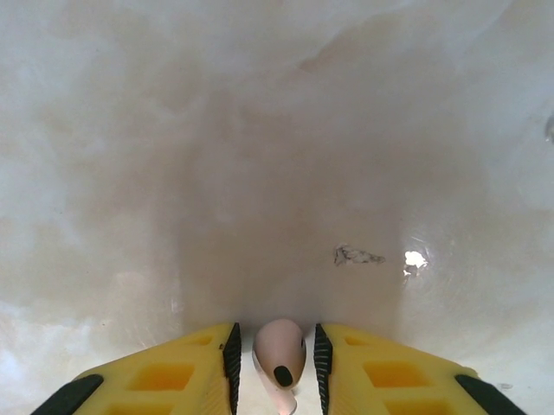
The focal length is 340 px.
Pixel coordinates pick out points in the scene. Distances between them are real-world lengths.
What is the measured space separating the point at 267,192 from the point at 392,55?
0.038 m

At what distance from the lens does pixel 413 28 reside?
6.5 centimetres

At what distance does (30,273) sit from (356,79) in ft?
0.315

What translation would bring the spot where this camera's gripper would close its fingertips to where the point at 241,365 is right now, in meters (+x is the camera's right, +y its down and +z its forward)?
(-0.011, 0.009, 0.003)

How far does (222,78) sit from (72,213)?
0.166ft

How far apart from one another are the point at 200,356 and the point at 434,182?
0.063 meters

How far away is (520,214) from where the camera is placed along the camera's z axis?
0.249ft

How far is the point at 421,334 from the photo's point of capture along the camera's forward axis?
3.48 inches

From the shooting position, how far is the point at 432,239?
7.9cm

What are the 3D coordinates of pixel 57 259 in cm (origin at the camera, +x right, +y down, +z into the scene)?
(-5.8, 1.3, 8.9)

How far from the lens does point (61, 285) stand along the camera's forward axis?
0.092 meters

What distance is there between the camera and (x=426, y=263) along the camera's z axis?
0.082 metres

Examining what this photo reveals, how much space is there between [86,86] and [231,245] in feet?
0.157

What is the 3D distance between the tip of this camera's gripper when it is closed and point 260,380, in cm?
1.5

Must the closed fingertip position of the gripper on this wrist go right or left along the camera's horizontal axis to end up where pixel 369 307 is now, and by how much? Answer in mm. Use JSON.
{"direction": "right", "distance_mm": 23}

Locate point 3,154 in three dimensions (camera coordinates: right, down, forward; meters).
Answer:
(-0.065, -0.014, 0.080)

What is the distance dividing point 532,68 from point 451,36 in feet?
0.057

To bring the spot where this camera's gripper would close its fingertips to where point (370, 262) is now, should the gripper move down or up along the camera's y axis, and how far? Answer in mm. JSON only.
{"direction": "up", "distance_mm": 23}

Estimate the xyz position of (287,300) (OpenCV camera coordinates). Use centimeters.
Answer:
(0.3, 2.3, 8.8)

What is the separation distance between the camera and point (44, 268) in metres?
0.090

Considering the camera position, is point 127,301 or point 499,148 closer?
point 499,148

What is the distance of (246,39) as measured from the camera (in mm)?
68

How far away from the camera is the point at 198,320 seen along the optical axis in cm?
9.2
